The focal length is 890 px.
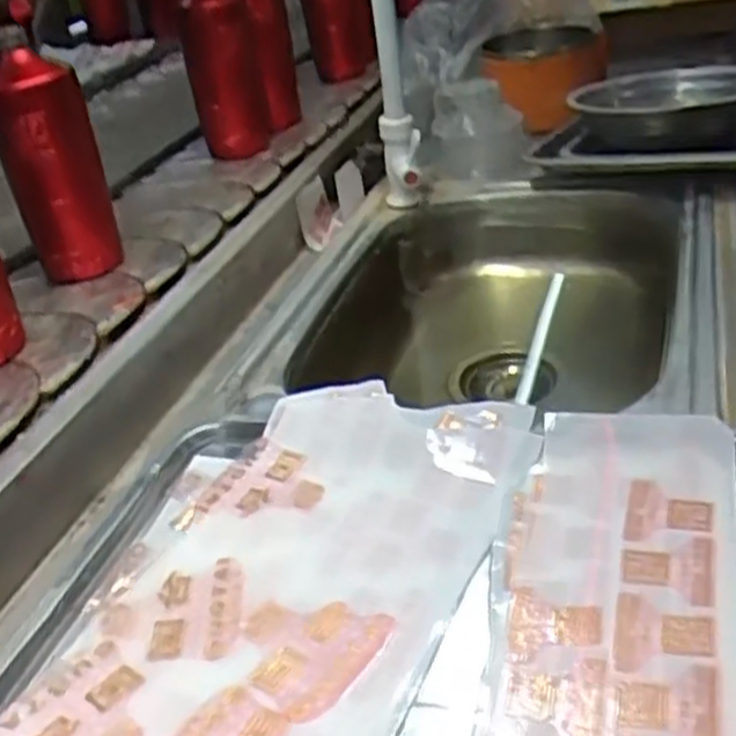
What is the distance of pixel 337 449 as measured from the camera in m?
0.569

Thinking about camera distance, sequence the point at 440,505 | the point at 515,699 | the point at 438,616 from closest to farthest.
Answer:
the point at 515,699
the point at 438,616
the point at 440,505

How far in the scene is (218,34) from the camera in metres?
1.044

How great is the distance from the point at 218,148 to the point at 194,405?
496 mm

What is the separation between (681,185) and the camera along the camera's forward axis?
84.8cm

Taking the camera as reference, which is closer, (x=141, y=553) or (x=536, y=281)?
(x=141, y=553)

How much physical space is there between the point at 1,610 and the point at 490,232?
2.047ft

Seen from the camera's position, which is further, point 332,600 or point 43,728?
point 332,600

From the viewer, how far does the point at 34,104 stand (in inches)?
30.43

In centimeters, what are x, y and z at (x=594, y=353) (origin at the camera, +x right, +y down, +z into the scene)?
(19.8, -1.3, 77.5)

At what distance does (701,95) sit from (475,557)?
73.8 cm

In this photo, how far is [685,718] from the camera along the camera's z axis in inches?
14.46

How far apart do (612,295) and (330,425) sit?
0.344m

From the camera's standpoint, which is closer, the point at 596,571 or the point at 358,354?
the point at 596,571

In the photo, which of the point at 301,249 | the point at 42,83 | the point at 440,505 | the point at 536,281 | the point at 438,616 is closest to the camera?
the point at 438,616

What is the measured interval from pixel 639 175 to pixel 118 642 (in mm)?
657

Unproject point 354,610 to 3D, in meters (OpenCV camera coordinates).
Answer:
(-0.007, 0.125, 0.460)

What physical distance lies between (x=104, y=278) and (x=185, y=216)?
0.427ft

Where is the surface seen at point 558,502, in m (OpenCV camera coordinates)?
(0.108, 0.077, 0.502)

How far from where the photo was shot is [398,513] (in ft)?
1.699

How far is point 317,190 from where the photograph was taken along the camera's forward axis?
0.950 metres

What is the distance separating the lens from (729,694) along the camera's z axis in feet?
1.225

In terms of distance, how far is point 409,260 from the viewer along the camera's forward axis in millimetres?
944
